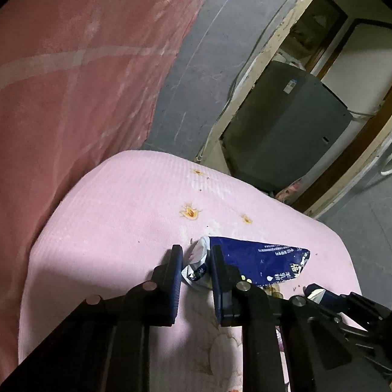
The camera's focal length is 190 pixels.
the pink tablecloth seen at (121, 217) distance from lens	0.129 meters
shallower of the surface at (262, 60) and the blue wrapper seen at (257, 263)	the blue wrapper seen at (257, 263)
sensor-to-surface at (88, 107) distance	0.106 meters
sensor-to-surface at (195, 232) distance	0.146 meters
